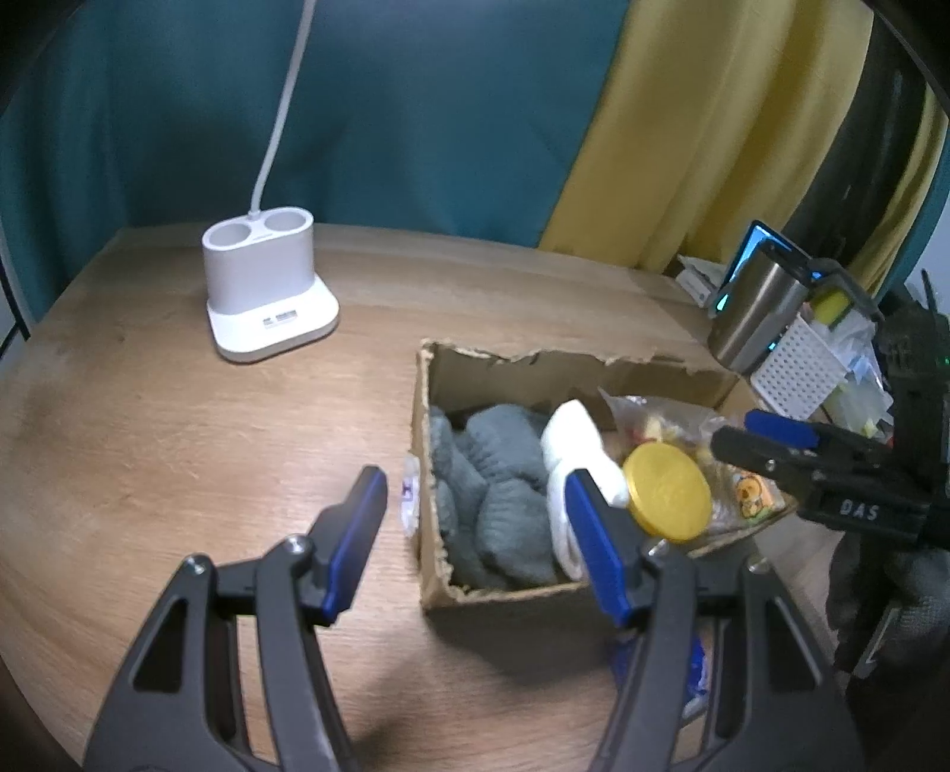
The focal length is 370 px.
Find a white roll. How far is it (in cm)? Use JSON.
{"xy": [572, 432], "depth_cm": 18.6}
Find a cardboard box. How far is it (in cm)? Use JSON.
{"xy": [456, 379], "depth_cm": 19.5}
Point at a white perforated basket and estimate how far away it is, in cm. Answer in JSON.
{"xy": [787, 384], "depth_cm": 32.2}
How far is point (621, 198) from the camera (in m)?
0.404
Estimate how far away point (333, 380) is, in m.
0.238
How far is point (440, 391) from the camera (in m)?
0.199
